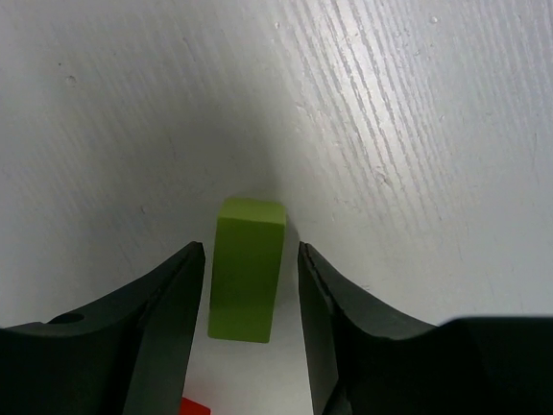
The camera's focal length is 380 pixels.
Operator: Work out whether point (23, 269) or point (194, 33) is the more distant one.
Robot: point (23, 269)
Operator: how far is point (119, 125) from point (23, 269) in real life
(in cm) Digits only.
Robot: 7.9
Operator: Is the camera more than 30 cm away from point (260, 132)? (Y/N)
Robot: N
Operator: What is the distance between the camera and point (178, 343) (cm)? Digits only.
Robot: 10.8
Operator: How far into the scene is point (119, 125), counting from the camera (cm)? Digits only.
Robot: 14.2
